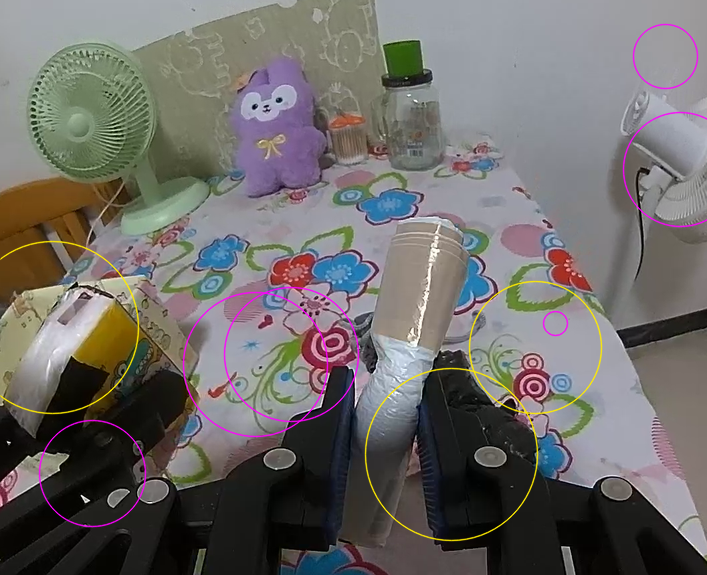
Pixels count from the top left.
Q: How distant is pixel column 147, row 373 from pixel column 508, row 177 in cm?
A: Just about 51.1cm.
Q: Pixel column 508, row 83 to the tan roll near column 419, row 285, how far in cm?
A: Best guess: 67.4cm.
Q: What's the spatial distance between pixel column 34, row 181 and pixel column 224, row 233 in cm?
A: Estimated: 60.6cm.
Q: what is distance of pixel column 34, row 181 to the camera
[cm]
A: Estimated at 70.9cm.
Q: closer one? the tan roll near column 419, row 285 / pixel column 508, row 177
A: Looks like the tan roll near column 419, row 285.
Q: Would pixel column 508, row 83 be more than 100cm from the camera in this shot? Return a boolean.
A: False
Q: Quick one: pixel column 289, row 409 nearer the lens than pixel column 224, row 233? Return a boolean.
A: True
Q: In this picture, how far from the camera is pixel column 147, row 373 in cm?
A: The camera is 13.2cm from pixel column 147, row 373.
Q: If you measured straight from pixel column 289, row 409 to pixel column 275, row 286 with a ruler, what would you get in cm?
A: That's roughly 15.4cm.
